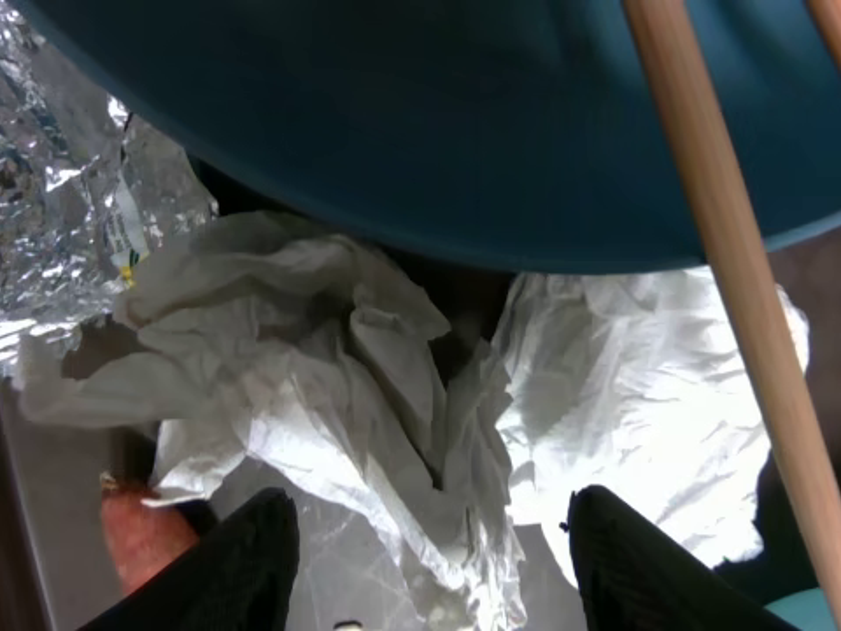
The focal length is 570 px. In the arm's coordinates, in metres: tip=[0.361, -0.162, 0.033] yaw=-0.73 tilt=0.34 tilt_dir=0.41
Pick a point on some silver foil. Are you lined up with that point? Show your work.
Silver foil: pixel (13, 160)
Where the gripper would land: (422, 517)
Error right in the picture: about -0.075 m
Error up in the picture: about 0.059 m
Picture right, in the arm's axes = (cos(yaw), sin(yaw)) = (cos(-0.73), sin(-0.73)) = (0.745, -0.667)
Picture up, in the arm's axes = (-sin(yaw), cos(yaw)) = (0.667, 0.745)
Move = error right * picture right + error up * picture up = -0.075 * (0.745, -0.667) + 0.059 * (0.667, 0.745) = (-0.017, 0.094) m
Goal = tip + move = (0.361, -0.162) + (-0.017, 0.094) = (0.344, -0.068) m
Distance to move = sqrt((-0.017)^2 + 0.094^2) = 0.096 m
Lined up (within 0.02 m)? 0.096 >= 0.02, so no
